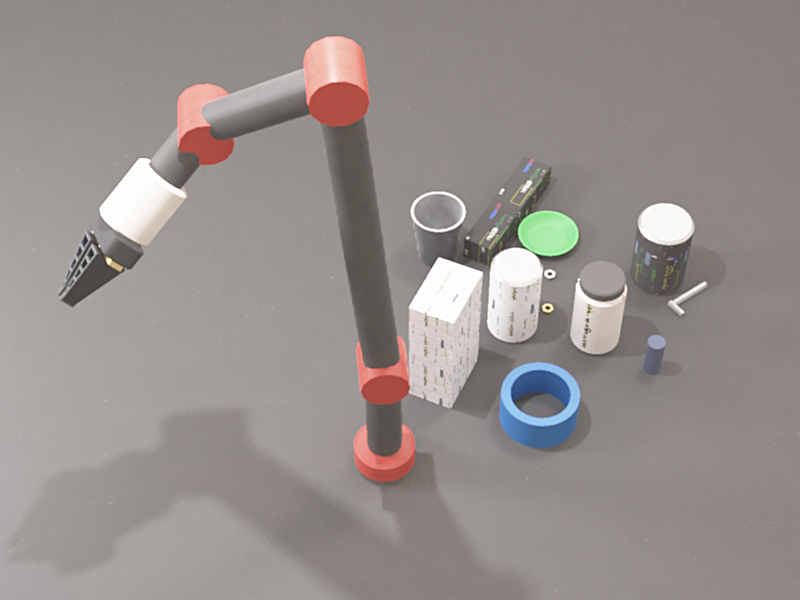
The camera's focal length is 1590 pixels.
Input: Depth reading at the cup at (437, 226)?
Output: 2.2 meters
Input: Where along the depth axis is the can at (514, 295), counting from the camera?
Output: 2.0 meters
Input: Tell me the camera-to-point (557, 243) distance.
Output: 2.2 meters
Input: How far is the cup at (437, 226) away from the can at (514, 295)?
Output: 0.2 meters
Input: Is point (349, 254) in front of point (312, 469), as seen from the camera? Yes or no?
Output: yes
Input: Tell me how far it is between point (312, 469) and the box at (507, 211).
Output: 0.5 meters
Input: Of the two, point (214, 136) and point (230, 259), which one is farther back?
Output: point (230, 259)
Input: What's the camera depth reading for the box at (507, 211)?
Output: 2.2 meters
